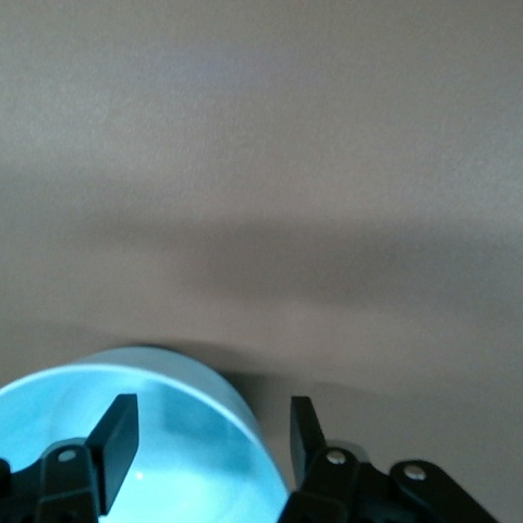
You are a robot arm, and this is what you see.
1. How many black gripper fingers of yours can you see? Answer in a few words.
Two gripper fingers
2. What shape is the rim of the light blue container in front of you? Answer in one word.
Round
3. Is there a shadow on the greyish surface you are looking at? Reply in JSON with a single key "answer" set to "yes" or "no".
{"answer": "yes"}
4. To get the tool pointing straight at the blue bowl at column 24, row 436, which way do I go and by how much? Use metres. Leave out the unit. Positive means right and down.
[-0.072, +0.005]
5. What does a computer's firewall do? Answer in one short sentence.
It monitors network traffic and blocks connections that aren't allowed.
